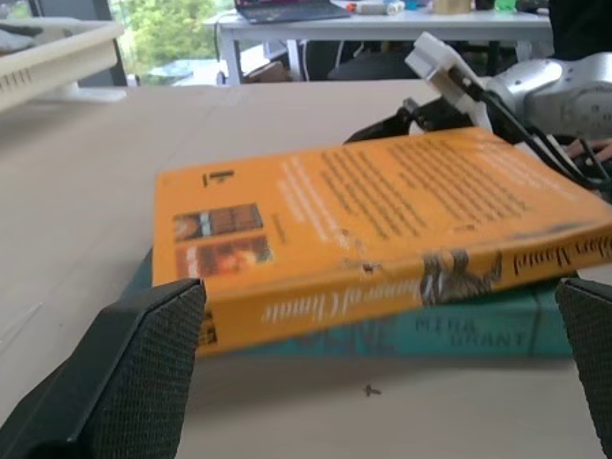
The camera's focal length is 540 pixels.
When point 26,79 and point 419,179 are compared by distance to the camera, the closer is point 419,179.
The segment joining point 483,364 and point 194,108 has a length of 518 mm.
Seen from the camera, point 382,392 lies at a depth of 245 mm.
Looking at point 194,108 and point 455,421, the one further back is point 194,108.
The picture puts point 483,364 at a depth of 256 mm.
